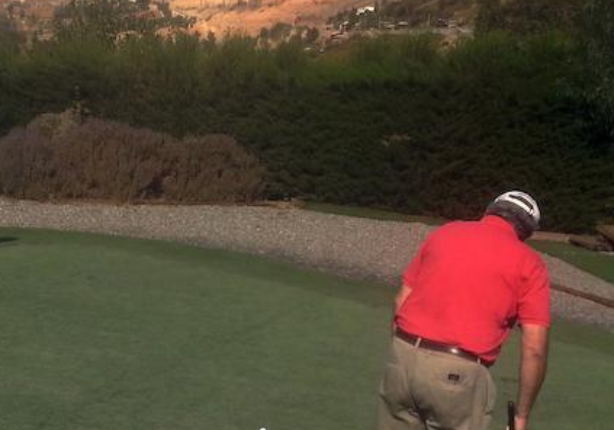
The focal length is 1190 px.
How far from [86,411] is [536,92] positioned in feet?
41.5

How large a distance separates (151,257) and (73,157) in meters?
6.31

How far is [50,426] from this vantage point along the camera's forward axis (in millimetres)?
7166

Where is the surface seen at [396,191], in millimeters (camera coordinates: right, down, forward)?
(1457, -408, 20039)

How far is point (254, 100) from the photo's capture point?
20822 millimetres

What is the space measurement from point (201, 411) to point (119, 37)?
2104 cm

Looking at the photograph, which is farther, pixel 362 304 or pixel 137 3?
pixel 137 3

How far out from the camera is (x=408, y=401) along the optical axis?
5150 mm

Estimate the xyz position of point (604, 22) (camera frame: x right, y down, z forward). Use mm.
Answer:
(4254, -2791, 17691)

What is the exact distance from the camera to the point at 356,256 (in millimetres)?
16013

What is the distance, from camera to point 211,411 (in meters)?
7.85

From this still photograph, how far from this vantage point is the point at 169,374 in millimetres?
8736

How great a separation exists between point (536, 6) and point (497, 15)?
52.2 inches

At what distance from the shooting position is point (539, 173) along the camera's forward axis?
1880 cm

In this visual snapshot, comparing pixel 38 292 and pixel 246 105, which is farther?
pixel 246 105

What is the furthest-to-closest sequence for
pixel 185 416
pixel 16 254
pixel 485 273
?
1. pixel 16 254
2. pixel 185 416
3. pixel 485 273

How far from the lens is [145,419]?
7536 mm

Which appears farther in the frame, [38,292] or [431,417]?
[38,292]

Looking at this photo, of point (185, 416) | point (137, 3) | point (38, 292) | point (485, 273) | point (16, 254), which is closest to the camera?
point (485, 273)

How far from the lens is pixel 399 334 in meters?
5.21

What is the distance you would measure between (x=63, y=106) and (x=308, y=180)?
489 centimetres

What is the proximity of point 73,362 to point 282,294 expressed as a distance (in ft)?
13.0

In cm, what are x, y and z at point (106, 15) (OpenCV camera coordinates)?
(-497, -496, 2914)
